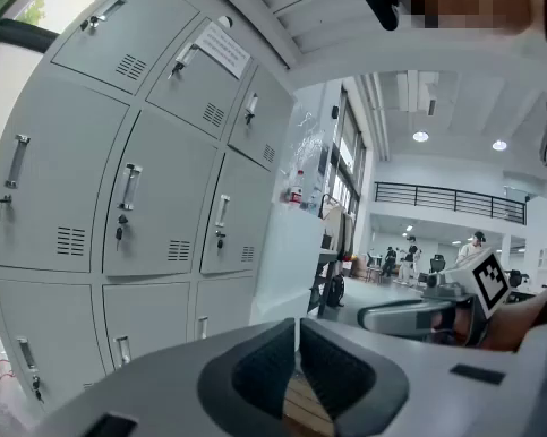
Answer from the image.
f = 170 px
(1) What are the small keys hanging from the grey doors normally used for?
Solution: Locking and unlocking the doors
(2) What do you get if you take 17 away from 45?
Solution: Taking 17 away from 45 leaves 28.
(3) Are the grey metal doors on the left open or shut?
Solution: They are shut
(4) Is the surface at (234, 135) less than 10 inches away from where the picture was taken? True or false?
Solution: false
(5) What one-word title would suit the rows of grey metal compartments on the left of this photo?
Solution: Lockers
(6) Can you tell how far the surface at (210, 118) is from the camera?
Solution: 20.6 inches
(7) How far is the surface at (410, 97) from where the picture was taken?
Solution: 132.9 inches
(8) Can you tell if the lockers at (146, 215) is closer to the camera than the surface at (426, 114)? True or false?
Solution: true
